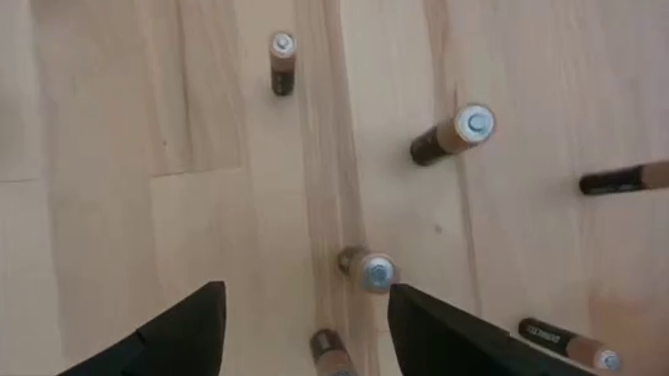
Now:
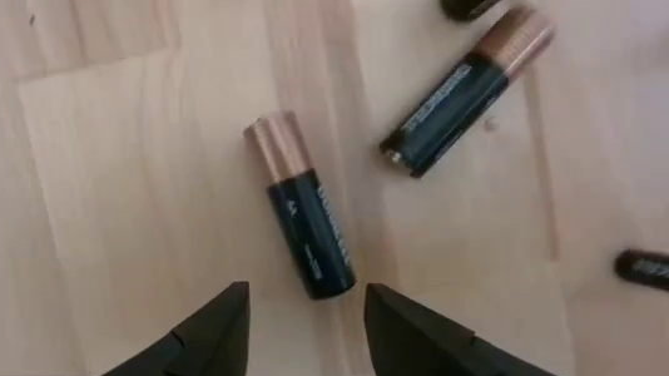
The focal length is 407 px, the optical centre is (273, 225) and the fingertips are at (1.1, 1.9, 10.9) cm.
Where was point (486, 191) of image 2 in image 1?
[434, 272]
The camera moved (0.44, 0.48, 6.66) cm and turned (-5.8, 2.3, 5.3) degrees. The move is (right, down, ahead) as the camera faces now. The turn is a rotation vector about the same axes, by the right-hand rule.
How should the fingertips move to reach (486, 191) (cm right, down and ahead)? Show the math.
Match in image 1: (434, 272)
Lens distortion: small
Without the rotation = (434, 272) rotated by (5.8, -2.3, -5.3) degrees = (416, 216)
Shift in x = 416 - 486 = -70 px
Pixels from centre = 416 - 273 = 143 px
Depth = (focal length * move right - pixels from centre * move ahead) / shift = (407 * 0.44 - 143 * 6.66) / (-70) = (179.08 - 952.38) / (-70) = -773.3 / (-70) = 11.0 cm
Right of the camera = (x - centre x) * depth / focal length = (486 - 273) * 11.0 / 407 = 5.8 cm
Down from the camera = (y - centre y) * depth / focal length = (191 - 225) * 11.0 / 407 = -0.9 cm
Offset = (right, down, depth) - fingertips = (5.8, -0.9, 11.0) - (1.1, 1.9, 10.9) = (4.7, -2.8, 0.1) cm
Would the fingertips close on that exact spot? no
